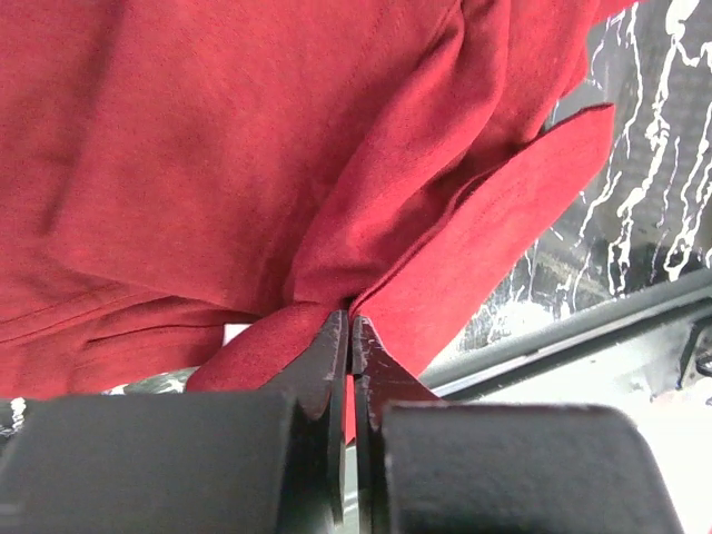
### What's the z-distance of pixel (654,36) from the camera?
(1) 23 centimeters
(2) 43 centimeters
1

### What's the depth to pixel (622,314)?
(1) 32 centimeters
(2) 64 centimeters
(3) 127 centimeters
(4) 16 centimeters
1

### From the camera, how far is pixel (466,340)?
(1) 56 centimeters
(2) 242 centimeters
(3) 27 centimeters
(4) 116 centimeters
3

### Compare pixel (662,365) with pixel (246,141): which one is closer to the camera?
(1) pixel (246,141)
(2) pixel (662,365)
1

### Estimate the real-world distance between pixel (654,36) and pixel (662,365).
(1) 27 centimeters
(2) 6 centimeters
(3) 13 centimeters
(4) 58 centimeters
1

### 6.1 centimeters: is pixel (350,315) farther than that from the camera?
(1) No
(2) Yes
2

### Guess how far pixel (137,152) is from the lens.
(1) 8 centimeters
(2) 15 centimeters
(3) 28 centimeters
2

